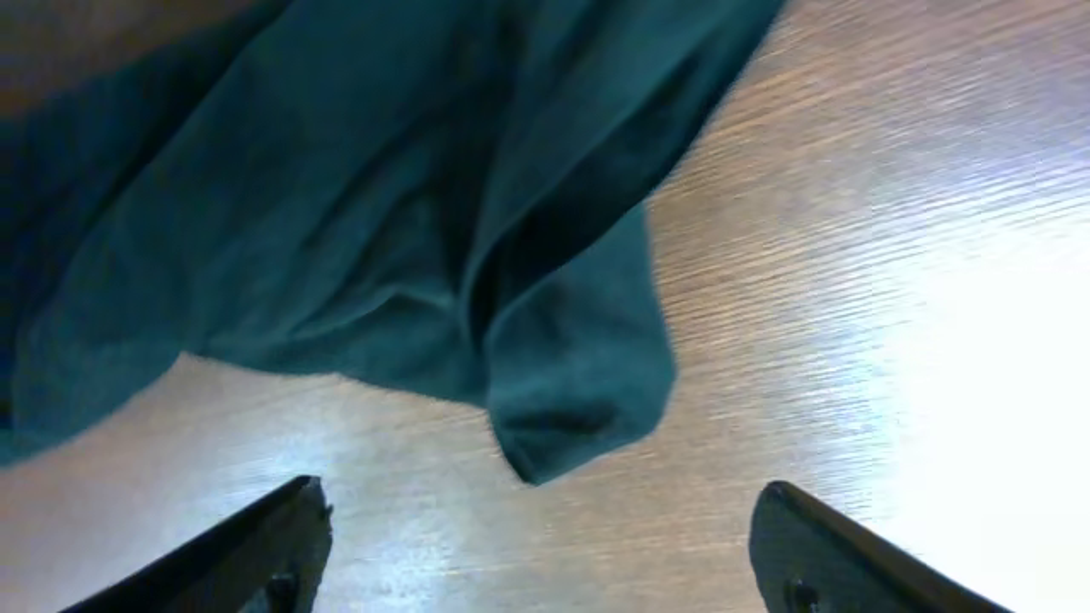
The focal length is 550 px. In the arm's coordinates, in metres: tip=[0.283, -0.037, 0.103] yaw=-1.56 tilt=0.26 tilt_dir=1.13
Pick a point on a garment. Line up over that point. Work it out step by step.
Garment: pixel (334, 194)
Spot straight below the gripper: (616, 306)
Offset right in the image ≈ -0.114 m
Offset up in the image ≈ 0.036 m
Image right, in the arm's axes = (cos(yaw), sin(yaw)) = (cos(-1.56), sin(-1.56)) = (0.011, -1.000)
Image up, in the arm's axes = (-sin(yaw), cos(yaw)) = (1.000, 0.011)
Move = offset right * image right + offset up * image up = -0.114 * (0.011, -1.000) + 0.036 * (1.000, 0.011) = (0.035, 0.114) m
Target = tip + move = (0.283, -0.037) + (0.035, 0.114) = (0.318, 0.077) m
Distance to move = sqrt(0.035^2 + 0.114^2) = 0.119 m
Already lined up (within 0.02 m)? 0.119 >= 0.02, so no
